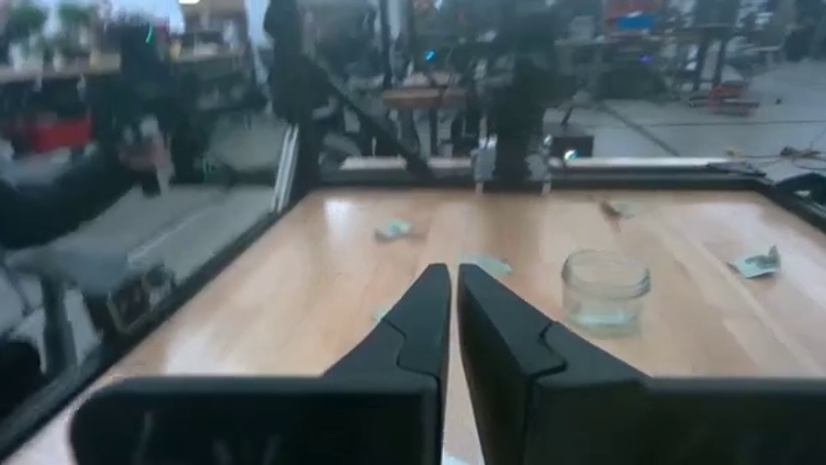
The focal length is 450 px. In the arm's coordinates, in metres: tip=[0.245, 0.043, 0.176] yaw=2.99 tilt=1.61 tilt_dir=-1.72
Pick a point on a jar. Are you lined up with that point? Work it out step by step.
Jar: pixel (604, 278)
Going straight down, the gripper lands: below the picture
Gap right in the picture ≈ 0.153 m
Gap up in the picture ≈ 0.266 m
Picture right, in the arm's axes = (cos(yaw), sin(yaw)) = (cos(2.99), sin(2.99)) = (-0.989, 0.151)
Picture up, in the arm's axes = (-sin(yaw), cos(yaw)) = (-0.151, -0.989)
Move = gap right × picture right + gap up × picture up = 0.153 × (-0.989, 0.151) + 0.266 × (-0.151, -0.989) = (-0.191, -0.240) m
Goal = tip + move = (0.245, 0.043) + (-0.191, -0.240) = (0.054, -0.197) m
Length of the move = √((-0.191)² + (-0.240)²) = 0.307 m
Lined up (within 0.02 m)? 0.307 ≥ 0.02, so no
